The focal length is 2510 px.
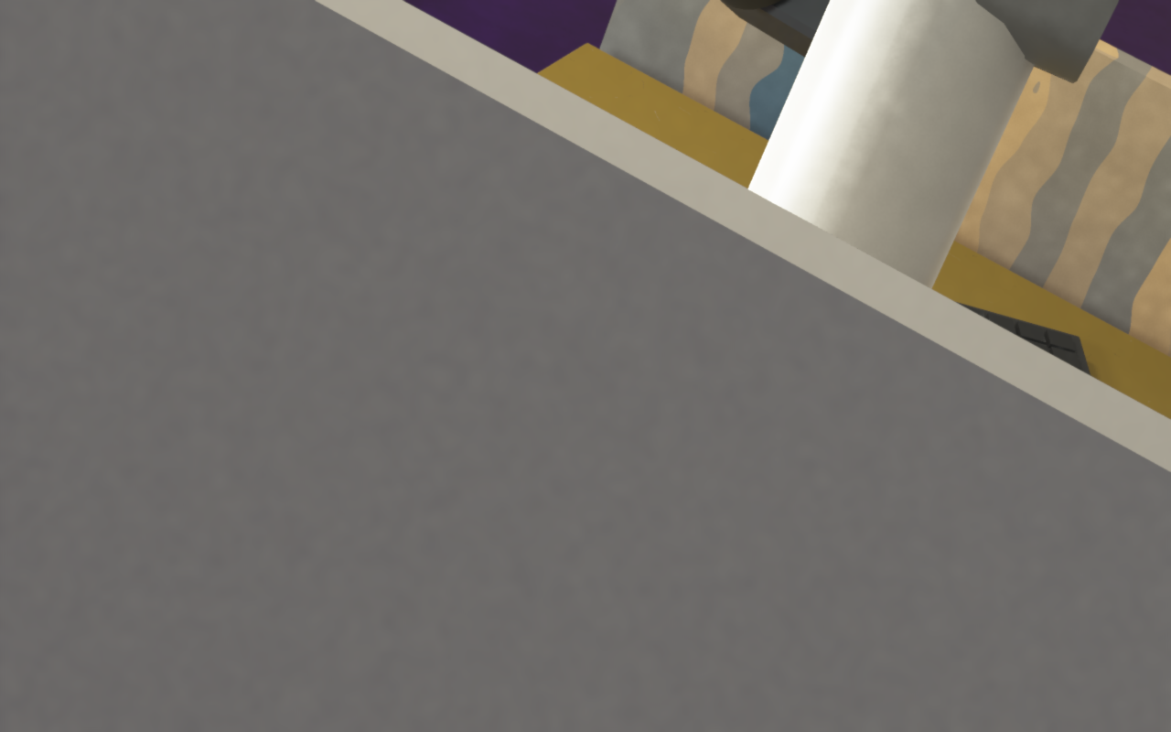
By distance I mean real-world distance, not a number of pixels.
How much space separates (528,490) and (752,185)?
18.3cm

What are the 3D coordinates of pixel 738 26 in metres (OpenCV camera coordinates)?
(0.102, -0.227, 1.677)

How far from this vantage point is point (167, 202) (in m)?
0.60

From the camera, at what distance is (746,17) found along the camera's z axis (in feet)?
3.30

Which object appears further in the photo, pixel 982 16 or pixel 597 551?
pixel 982 16

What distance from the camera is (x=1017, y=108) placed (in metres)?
1.61

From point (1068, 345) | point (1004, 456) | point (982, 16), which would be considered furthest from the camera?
point (1068, 345)

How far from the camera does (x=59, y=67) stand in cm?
59.6

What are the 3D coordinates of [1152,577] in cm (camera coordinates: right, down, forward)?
(11.7, 4.4, 51.7)

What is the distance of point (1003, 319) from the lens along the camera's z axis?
1495mm

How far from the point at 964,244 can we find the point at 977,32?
38.74 inches

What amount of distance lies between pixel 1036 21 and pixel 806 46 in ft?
0.90

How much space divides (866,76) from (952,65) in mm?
24

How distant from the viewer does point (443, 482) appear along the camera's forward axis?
592 mm

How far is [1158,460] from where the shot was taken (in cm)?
50.9

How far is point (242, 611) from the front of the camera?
637 mm

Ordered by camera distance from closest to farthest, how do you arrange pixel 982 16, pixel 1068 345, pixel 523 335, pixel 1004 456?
pixel 1004 456 → pixel 523 335 → pixel 982 16 → pixel 1068 345

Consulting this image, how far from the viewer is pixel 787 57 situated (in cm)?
167.0

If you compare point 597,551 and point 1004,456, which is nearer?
point 1004,456

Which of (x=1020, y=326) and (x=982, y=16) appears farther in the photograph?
(x=1020, y=326)

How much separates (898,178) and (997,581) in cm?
19.3

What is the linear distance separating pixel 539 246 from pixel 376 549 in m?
0.10

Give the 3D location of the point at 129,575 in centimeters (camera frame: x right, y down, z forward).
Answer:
(-11.8, 5.4, 65.0)
